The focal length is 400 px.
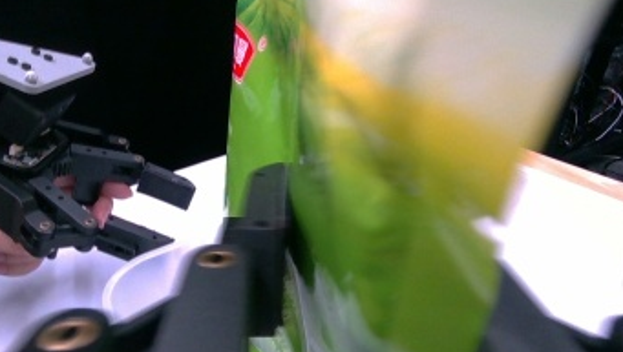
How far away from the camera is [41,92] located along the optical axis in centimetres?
21.5

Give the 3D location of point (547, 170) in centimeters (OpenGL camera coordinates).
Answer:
(24.4, 0.6, -42.5)

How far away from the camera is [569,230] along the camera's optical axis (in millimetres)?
333

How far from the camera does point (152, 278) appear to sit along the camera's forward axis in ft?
0.62

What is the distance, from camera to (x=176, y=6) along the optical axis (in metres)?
0.90

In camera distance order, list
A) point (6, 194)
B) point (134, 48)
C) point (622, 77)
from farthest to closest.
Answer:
point (622, 77) > point (134, 48) > point (6, 194)

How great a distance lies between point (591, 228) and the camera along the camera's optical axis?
335 millimetres

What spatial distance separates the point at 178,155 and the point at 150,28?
1.051 ft

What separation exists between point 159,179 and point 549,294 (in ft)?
0.92

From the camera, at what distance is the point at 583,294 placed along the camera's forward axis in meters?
0.28

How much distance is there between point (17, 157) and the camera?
0.21 meters

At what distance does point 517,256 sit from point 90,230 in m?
0.30

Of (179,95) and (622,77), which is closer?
(179,95)

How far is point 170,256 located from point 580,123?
1.78 meters

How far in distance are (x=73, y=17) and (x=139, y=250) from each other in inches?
30.33

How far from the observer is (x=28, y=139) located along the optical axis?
215mm

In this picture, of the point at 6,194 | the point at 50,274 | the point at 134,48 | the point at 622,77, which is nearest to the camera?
the point at 6,194

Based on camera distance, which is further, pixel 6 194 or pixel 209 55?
pixel 209 55

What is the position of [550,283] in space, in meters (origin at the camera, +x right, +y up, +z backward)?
(0.167, -0.076, -0.285)

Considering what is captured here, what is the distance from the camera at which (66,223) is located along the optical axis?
0.21m

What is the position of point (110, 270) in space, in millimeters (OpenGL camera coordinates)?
(-168, -79, -319)

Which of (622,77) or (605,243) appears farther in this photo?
(622,77)

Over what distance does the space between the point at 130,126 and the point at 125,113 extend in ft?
0.11
